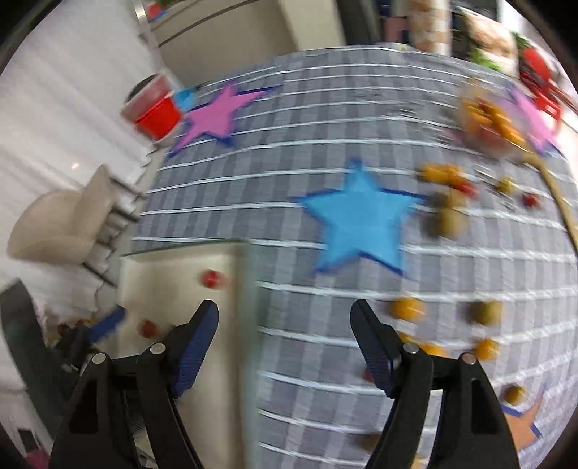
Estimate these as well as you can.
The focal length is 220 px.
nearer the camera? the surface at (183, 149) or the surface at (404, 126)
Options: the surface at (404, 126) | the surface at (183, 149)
the surface at (404, 126)
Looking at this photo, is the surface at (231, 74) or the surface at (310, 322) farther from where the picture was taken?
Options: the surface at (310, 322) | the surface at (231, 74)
the surface at (231, 74)
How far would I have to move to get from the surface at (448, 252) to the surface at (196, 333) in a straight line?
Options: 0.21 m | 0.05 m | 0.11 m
0.21 m
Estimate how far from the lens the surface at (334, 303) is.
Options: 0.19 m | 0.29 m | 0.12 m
0.19 m
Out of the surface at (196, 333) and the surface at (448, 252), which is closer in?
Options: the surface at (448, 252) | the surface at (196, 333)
the surface at (196, 333)
